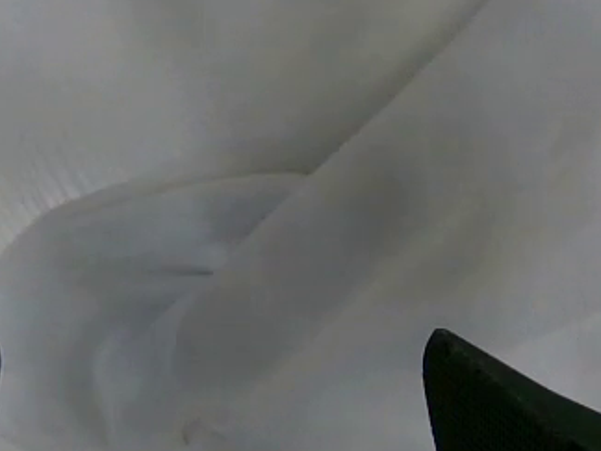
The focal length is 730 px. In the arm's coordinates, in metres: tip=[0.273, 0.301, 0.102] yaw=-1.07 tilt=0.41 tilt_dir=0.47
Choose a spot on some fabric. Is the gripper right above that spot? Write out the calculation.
Fabric: pixel (581, 192)
Going straight down, the gripper lands at: (216, 192)
Error right in the picture ≈ 0.115 m
Error up in the picture ≈ -0.001 m
Picture right, in the arm's axes = (cos(yaw), sin(yaw)) = (cos(-1.07), sin(-1.07)) = (0.480, -0.877)
Picture up, in the arm's axes = (-sin(yaw), cos(yaw)) = (0.877, 0.480)
Move = error right × picture right + error up × picture up = 0.115 × (0.480, -0.877) + (-0.001) × (0.877, 0.480) = (0.054, -0.101) m
Goal = tip + move = (0.273, 0.301) + (0.054, -0.101) = (0.327, 0.200) m
Distance to move = √(0.054² + (-0.101)²) = 0.115 m
Lined up (within 0.02 m)? 0.115 ≥ 0.02, so no
